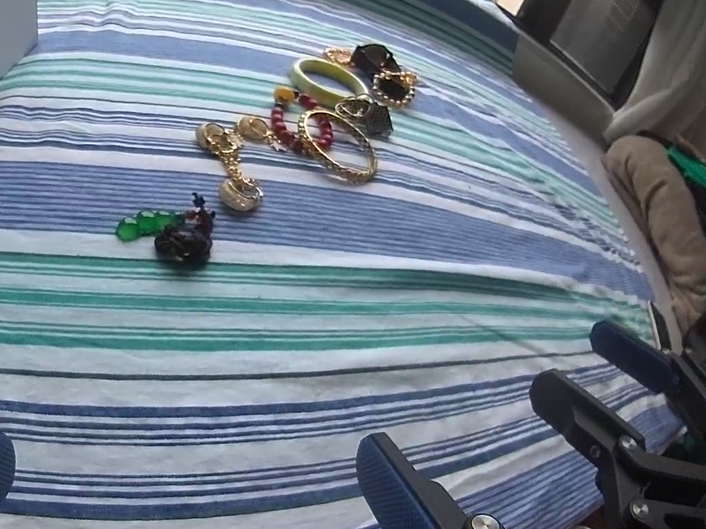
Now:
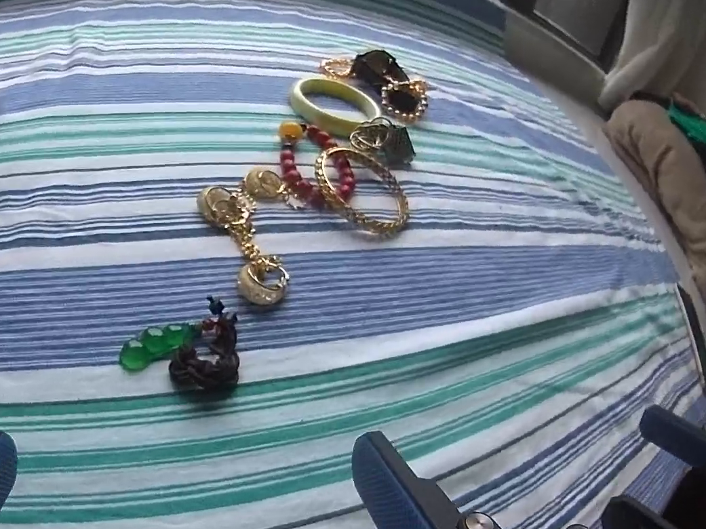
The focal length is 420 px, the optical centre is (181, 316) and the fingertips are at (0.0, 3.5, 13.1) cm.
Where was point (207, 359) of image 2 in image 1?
[186, 234]
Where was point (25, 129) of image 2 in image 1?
[60, 65]
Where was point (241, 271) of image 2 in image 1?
[223, 183]
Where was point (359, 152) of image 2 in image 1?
[340, 117]
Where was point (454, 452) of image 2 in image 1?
[394, 353]
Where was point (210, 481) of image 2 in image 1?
[176, 329]
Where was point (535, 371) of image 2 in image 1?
[482, 316]
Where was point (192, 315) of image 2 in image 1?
[180, 208]
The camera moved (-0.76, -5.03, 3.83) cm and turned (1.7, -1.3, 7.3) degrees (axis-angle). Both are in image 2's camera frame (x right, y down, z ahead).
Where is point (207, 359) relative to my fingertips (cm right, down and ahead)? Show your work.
Same point in image 1: (186, 234)
Lens distortion: small
With the camera's turn undone = (186, 234) rotated by (-1.7, 1.3, -7.3) degrees = (186, 246)
Disparity in y = 246 - 359 = -113 px
Pixels from centre = 246 - 316 = -70 px
Depth = (focal length * move down - pixels from centre * move ahead) / disparity = (420 * (-5.03) - (-70) * 3.83) / (-113) = (-2112.6 - (-268.1)) / (-113) = -1844.5 / (-113) = 16.3 cm
Right of the camera = (x - centre x) * depth / focal length = (207 - 181) * 16.3 / 420 = 1.0 cm
Down from the camera = (y - centre y) * depth / focal length = (359 - 316) * 16.3 / 420 = 1.7 cm
Offset = (right, down, depth) - fingertips = (1.0, 1.7, 16.3) - (0.0, 3.5, 13.1) = (1.0, -1.8, 3.2) cm
Between the fingers? no
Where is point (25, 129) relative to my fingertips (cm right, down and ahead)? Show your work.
Same point in image 1: (60, 65)
Lens distortion: too large to triangulate
Depth ≈ 25.1 cm
Right of the camera ≈ -10.6 cm
Down from the camera ≈ -12.8 cm
Offset = (right, down, depth) - fingertips = (-10.6, -12.8, 25.1) - (0.0, 3.5, 13.1) = (-10.6, -16.3, 12.0) cm
Between the fingers? no
